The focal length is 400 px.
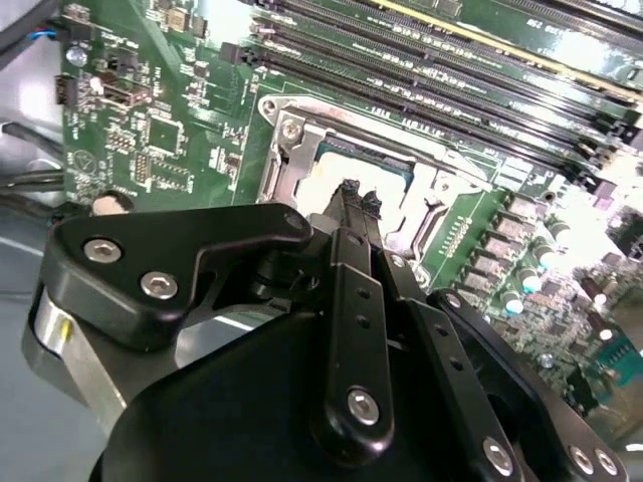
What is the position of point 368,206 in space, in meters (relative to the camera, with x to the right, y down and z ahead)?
(0.019, -0.013, 0.154)

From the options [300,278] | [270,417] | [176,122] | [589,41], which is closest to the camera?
[270,417]

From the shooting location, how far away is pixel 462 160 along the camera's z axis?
0.167 metres

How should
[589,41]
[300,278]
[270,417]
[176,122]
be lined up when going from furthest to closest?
[176,122]
[589,41]
[300,278]
[270,417]

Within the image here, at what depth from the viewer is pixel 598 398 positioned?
19.4 cm

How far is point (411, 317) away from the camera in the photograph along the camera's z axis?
9.6 centimetres

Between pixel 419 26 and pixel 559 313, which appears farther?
pixel 559 313

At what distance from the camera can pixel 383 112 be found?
0.162m

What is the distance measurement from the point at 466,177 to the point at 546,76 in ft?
0.152

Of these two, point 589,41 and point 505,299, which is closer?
point 589,41

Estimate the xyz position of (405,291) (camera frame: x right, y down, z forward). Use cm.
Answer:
(2.4, 1.5, 11.0)

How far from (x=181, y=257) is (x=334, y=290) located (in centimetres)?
3.3

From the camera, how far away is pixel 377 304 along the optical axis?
3.57 inches

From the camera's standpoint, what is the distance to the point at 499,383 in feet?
0.320

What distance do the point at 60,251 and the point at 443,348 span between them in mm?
77

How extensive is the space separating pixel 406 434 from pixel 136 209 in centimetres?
18.4

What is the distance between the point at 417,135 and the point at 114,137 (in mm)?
141

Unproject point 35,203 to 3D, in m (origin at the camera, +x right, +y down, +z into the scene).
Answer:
(-0.170, -0.021, 0.237)

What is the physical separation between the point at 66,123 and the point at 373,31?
0.150 metres

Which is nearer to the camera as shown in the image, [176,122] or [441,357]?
[441,357]

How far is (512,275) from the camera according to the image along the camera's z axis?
0.191m

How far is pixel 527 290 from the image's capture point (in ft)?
0.604

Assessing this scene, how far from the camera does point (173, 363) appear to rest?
2.82 inches
